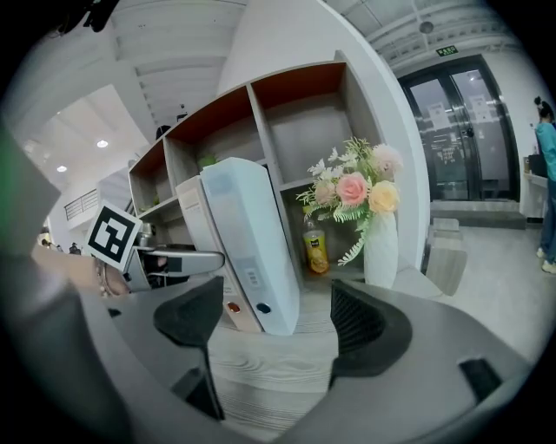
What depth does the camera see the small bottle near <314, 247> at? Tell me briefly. Maybe 34.8 centimetres.
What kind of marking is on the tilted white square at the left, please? A black-and-white square fiducial-style pattern.
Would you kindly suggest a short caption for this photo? Gripper facing binders and flowers by a shelf
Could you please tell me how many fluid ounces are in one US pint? There are 16 US fluid ounces in one US pint.
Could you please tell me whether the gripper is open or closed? It is open.
